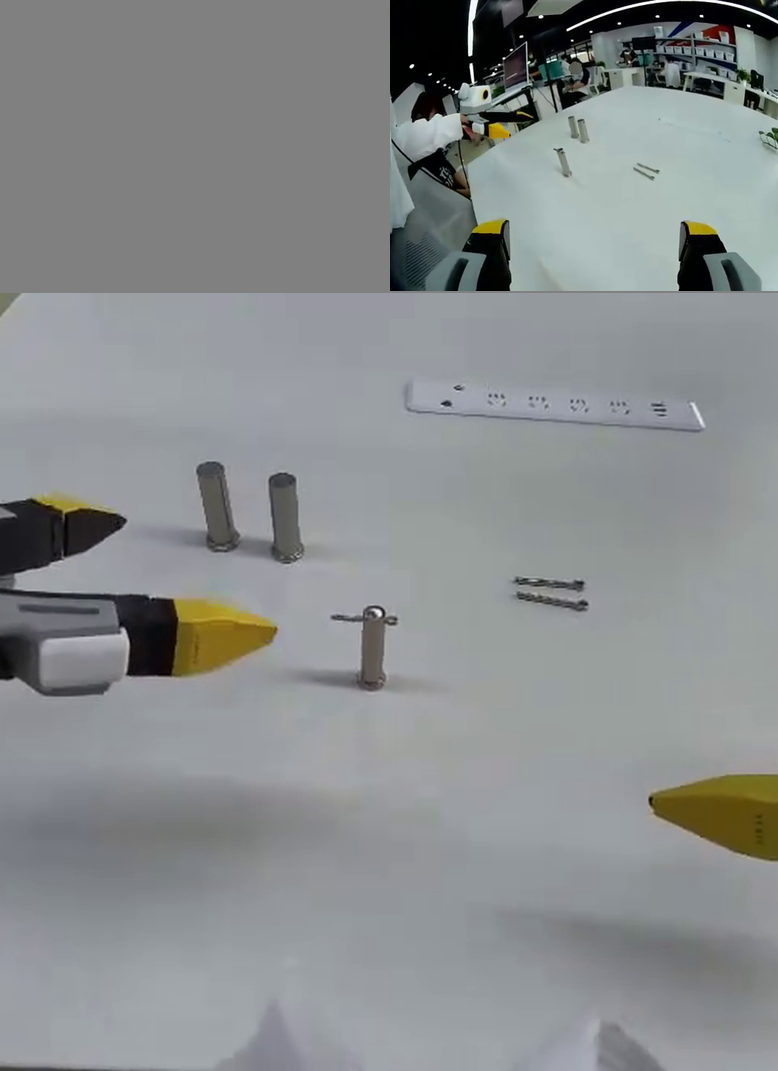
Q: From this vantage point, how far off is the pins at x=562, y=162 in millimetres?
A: 295mm
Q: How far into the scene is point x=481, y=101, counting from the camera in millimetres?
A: 283mm
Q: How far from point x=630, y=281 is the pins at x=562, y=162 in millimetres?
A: 237mm
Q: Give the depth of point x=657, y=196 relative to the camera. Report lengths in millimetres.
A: 219mm
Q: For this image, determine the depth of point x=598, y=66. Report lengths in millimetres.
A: 3644mm
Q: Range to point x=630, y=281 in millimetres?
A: 116mm
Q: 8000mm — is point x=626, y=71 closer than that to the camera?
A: yes
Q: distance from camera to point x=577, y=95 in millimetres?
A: 2483mm
